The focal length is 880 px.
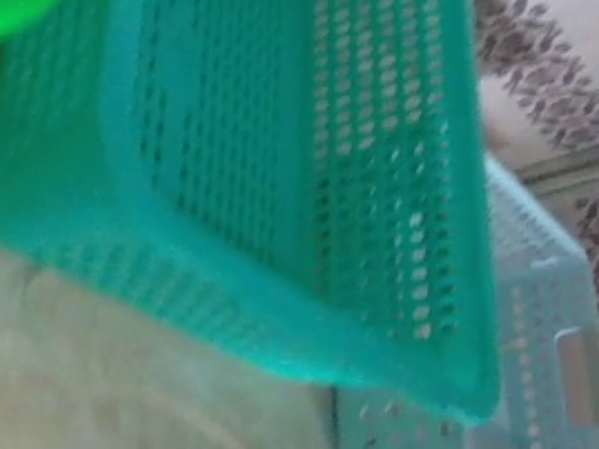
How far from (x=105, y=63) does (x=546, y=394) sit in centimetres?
54.8

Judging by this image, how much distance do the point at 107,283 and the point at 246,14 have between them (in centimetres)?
22.8

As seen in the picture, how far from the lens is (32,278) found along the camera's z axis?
0.328 metres

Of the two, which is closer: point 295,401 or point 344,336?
point 344,336

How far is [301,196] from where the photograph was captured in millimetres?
492

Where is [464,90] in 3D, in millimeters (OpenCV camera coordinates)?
(90, -72, 484)

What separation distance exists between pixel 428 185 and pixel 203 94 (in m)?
0.125

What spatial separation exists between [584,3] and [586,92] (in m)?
0.127

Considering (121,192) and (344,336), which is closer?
(121,192)

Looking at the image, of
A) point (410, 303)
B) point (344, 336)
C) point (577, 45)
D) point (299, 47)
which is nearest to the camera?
point (344, 336)

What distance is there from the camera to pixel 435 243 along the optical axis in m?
0.448

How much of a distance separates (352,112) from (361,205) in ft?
0.202

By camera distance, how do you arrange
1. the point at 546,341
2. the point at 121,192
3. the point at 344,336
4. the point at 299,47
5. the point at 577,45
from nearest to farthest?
the point at 121,192 → the point at 344,336 → the point at 299,47 → the point at 546,341 → the point at 577,45

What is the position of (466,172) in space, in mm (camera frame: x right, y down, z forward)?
(87, -26, 460)

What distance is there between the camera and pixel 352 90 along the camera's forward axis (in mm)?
512

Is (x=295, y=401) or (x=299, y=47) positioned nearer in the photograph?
(x=295, y=401)

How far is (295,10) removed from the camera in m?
0.551

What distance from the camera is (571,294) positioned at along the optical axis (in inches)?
27.76

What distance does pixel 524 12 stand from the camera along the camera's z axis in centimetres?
71.5

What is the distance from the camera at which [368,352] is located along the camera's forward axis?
0.311 metres

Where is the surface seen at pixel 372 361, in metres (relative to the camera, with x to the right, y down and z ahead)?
(0.027, 0.050, 0.313)

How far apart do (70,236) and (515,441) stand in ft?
1.637

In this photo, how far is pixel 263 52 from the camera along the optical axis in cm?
51.2
